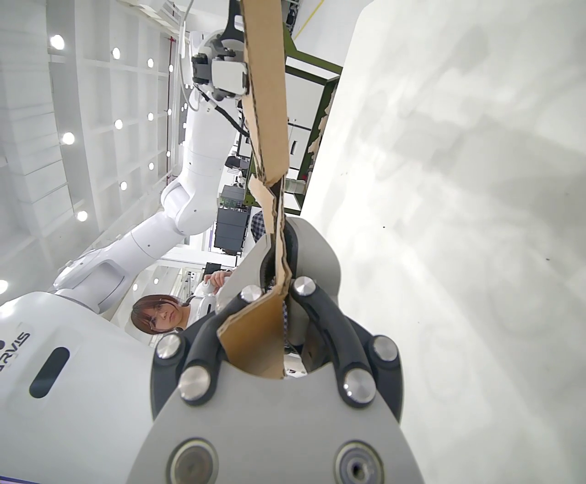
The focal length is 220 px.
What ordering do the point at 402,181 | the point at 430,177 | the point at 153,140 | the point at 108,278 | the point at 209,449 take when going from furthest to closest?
the point at 153,140 > the point at 108,278 > the point at 402,181 > the point at 430,177 > the point at 209,449

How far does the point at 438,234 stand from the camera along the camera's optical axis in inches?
9.11

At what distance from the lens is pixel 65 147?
10.808 ft

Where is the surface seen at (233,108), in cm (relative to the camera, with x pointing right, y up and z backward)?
(-7.4, 17.1, -29.8)

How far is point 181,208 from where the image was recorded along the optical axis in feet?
1.40

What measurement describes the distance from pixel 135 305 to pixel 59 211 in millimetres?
4069

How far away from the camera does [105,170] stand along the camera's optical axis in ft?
13.48

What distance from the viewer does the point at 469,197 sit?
0.660ft

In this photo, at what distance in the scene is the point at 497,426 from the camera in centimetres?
14.6

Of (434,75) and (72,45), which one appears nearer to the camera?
(434,75)

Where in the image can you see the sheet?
(265, 114)

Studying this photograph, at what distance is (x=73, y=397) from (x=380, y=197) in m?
0.53

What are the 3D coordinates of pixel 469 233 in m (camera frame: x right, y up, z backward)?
(0.176, -0.001, -0.198)

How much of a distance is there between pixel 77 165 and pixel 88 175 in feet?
0.71

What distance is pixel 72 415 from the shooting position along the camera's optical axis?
251mm

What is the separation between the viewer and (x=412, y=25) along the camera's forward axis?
299mm

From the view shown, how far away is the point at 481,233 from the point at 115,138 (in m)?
5.72

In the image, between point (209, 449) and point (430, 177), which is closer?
point (209, 449)
